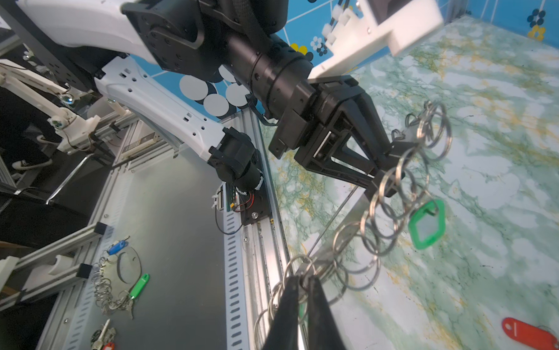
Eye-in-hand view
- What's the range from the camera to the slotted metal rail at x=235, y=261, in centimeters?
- 44.1 centimeters.
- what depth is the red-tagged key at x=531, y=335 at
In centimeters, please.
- 22.1 centimeters.
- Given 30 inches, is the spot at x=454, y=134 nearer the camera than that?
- Yes.
